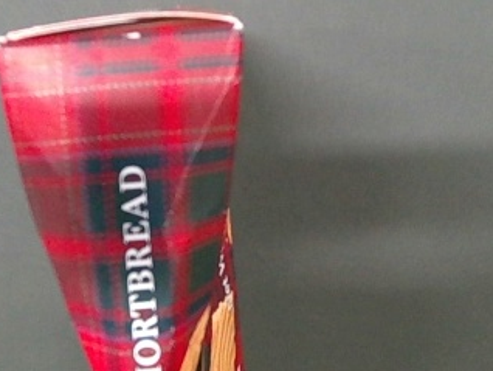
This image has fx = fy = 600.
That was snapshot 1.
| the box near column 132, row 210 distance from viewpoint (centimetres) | 9.6 |
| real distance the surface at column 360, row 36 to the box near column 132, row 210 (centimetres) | 15.1 |
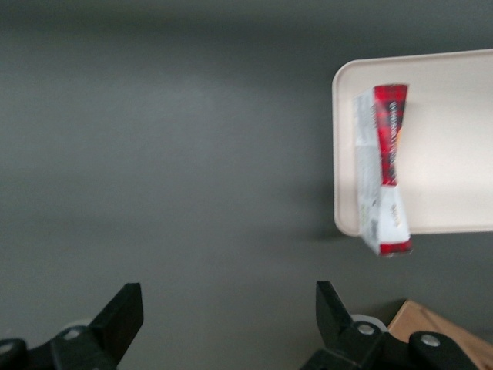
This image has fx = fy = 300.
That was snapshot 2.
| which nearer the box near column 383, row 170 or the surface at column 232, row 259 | box near column 383, row 170 |
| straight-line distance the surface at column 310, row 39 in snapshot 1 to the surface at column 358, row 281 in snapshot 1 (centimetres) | 9.7 |
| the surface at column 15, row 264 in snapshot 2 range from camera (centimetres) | 54.0 |
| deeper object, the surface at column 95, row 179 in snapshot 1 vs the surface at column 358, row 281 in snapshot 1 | surface at column 358, row 281 in snapshot 1 |
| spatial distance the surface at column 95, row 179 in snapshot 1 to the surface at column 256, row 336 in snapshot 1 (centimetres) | 17.2 |
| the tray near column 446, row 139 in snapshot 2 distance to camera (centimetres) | 44.6 |
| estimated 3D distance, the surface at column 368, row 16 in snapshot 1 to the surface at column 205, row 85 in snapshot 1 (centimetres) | 14.0 |
